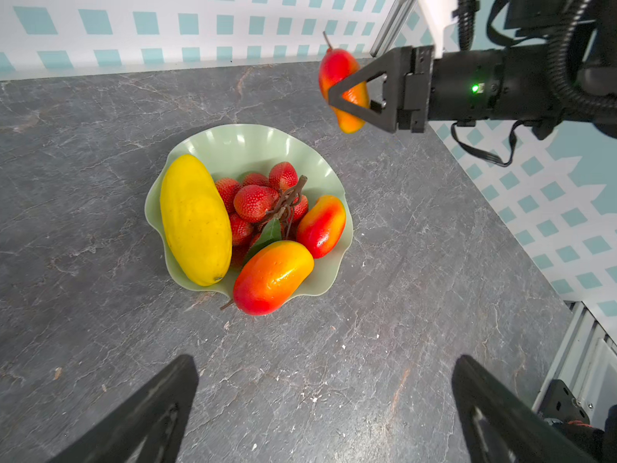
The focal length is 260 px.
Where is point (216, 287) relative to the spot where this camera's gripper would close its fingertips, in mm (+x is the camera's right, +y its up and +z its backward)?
(-91, -1, -155)

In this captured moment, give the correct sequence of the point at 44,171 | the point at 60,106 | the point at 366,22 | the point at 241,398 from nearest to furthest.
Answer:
the point at 241,398 < the point at 44,171 < the point at 60,106 < the point at 366,22

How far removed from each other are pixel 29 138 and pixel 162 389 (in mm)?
386

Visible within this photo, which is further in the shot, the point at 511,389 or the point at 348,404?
the point at 511,389

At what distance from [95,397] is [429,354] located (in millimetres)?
384

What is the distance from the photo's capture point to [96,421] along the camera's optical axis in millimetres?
237

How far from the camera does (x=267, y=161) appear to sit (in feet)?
1.198

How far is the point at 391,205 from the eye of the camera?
46.2 centimetres

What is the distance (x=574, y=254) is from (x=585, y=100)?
1.580ft

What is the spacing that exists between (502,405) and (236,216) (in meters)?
0.253

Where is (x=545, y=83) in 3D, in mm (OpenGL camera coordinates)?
(191, 112, -196)

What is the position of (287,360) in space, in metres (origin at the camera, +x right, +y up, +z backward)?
(-0.024, -0.140, -0.305)

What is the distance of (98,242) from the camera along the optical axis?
291 mm

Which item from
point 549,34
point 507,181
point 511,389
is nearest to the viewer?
point 549,34

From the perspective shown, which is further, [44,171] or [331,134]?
[331,134]

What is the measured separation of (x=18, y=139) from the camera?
306mm

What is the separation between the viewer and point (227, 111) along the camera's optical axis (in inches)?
16.54

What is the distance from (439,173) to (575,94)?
0.382 m

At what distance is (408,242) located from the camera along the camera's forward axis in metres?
0.440

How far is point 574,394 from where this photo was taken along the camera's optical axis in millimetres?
419

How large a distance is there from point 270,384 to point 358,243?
21.8 cm

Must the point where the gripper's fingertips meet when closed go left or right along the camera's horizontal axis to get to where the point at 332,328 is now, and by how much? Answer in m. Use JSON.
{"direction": "right", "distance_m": 0.028}

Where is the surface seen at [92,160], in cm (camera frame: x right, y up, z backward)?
(-26.0, 8.1, -32.3)

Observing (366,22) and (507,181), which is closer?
(507,181)

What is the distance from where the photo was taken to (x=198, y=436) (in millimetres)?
255

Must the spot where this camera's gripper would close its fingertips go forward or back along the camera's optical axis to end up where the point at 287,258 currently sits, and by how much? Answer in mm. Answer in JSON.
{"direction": "forward", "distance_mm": 148}

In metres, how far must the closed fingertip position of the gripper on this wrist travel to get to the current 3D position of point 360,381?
0.265
